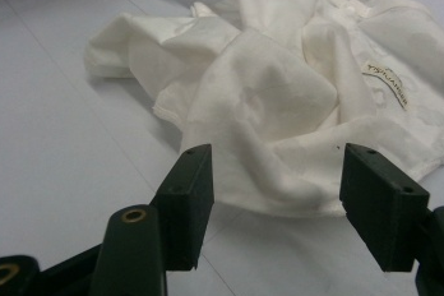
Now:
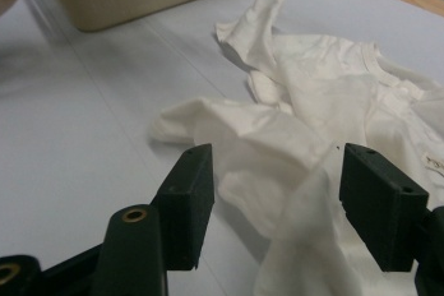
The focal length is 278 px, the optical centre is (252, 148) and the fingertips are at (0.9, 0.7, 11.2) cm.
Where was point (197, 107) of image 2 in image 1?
[124, 29]
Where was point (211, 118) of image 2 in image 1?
[142, 39]
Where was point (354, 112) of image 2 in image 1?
[294, 18]
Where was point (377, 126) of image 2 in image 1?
[313, 28]
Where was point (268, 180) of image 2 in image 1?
[193, 84]
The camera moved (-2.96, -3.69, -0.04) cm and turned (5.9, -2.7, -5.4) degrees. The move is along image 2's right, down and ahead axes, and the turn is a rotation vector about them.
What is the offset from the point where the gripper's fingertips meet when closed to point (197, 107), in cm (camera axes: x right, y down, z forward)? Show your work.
Same point in image 1: (124, 29)
Lens distortion: small
With the camera's turn undone = (124, 29) rotated by (-5.9, 2.7, 5.4) degrees = (154, 53)
Shift in y = 53 − 107 = -54 px
Pixels from centre = 53 − 148 = -95 px
Depth = (focal length × move down − pixels from centre × move ahead) / shift = (278 × (-3.69) − (-95) × (-0.04)) / (-54) = (-1025.82 − 3.8) / (-54) = -1029.62 / (-54) = 19.1 cm
Right of the camera = (x − centre x) × depth / focal length = (197 − 252) × 19.1 / 278 = -3.8 cm
Down from the camera = (y − centre y) × depth / focal length = (107 − 148) × 19.1 / 278 = -2.8 cm
From the fingertips = (right, down, depth) − fingertips = (-3.8, -2.8, 19.1) − (0.9, 0.7, 11.2) = (-4.7, -3.5, 7.9) cm
If I closed now, would that point be between the fingertips? no
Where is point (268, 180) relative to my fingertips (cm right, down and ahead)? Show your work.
Same point in image 1: (193, 84)
Lens distortion: small
With the camera's turn undone = (193, 84) rotated by (-5.9, 2.7, 5.4) degrees = (212, 109)
Shift in y = 109 − 180 = -71 px
Pixels from centre = 109 − 148 = -39 px
Depth = (focal length × move down − pixels from centre × move ahead) / shift = (278 × (-3.69) − (-39) × (-0.04)) / (-71) = (-1025.82 − 1.56) / (-71) = -1027.38 / (-71) = 14.5 cm
Right of the camera = (x − centre x) × depth / focal length = (268 − 252) × 14.5 / 278 = 0.8 cm
Down from the camera = (y − centre y) × depth / focal length = (180 − 148) × 14.5 / 278 = 1.7 cm
From the fingertips = (right, down, depth) − fingertips = (0.8, 1.7, 14.5) − (0.9, 0.7, 11.2) = (-0.1, 1.0, 3.3) cm
If I closed now, would that point be between the fingertips? no
